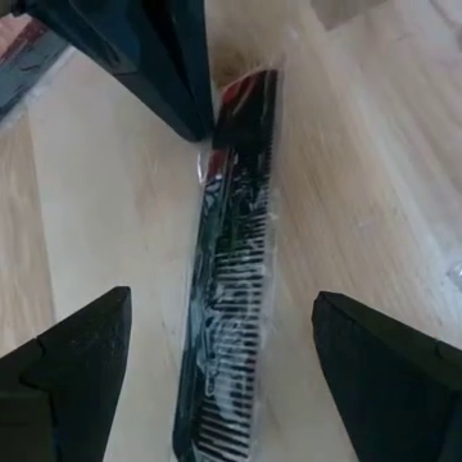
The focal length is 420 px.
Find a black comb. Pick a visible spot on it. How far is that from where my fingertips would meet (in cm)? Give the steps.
Where the fingertips would meet: pixel (222, 303), depth ≈ 10.9 cm
Black comb: pixel (217, 380), depth ≈ 12.9 cm
Forward = object depth − fingertip depth = 12.9 − 10.9 = 2.0 cm
Right of the fingertips ≈ 0.0 cm
Down from the fingertips ≈ 2.7 cm
Total distance = √(forward² + right² + down²) = √(2.0² + 0.0² + 2.7²) = 3.4 cm
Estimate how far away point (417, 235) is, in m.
0.12
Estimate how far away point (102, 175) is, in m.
0.17
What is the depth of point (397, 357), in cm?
7.0
